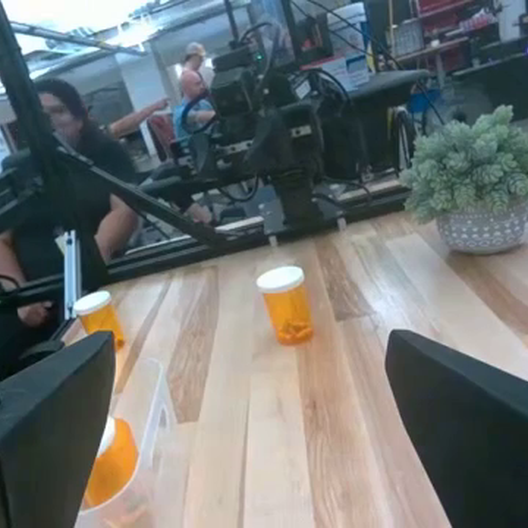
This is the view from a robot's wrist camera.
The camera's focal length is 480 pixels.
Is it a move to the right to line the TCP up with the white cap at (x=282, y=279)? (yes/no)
yes

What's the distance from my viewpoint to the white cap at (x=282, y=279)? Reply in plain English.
The white cap at (x=282, y=279) is at a depth of 45.2 cm.

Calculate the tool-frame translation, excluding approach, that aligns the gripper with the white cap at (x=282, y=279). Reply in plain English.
The sideways and vertical offset from the gripper's axis to the white cap at (x=282, y=279) is 5.9 cm to the right and 11.3 cm down.

